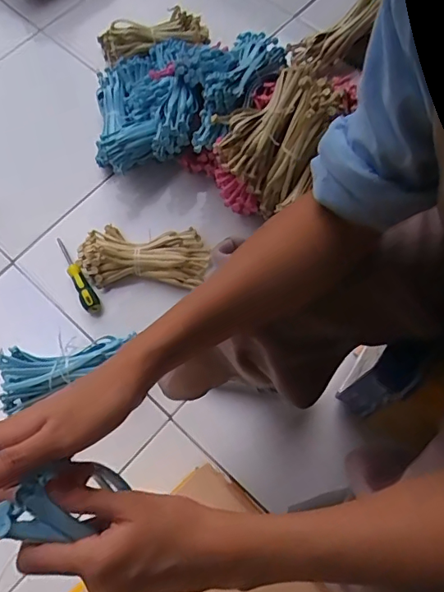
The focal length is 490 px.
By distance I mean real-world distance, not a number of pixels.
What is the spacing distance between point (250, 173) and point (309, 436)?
0.41 metres

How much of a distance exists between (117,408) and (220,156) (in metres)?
0.55

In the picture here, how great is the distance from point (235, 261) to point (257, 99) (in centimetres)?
51.3

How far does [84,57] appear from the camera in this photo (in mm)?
1148

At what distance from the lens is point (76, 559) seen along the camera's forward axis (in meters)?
0.28

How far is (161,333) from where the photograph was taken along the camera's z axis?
0.33 m

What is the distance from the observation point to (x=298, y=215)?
1.221 ft

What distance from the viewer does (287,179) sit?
0.76 meters

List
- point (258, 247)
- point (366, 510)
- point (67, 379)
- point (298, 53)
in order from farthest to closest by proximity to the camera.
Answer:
point (298, 53) → point (67, 379) → point (258, 247) → point (366, 510)

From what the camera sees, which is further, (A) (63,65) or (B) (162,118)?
(A) (63,65)

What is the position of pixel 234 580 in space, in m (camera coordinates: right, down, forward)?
(0.007, 0.173, 0.303)

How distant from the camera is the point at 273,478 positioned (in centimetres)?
73.0

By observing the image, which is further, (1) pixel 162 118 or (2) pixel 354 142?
(1) pixel 162 118

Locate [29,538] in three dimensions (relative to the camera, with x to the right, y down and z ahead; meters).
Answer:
(-0.109, 0.138, 0.280)

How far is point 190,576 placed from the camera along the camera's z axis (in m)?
0.30

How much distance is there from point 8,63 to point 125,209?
41.0 centimetres

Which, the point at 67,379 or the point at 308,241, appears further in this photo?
the point at 67,379

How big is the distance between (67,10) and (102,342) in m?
0.75

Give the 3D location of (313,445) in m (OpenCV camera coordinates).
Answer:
(0.137, 0.224, 0.745)

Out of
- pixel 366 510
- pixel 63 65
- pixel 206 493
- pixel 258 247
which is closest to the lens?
pixel 366 510

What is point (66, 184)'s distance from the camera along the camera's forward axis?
4.542 feet

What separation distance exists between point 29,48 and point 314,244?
940mm

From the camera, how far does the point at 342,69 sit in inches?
37.03
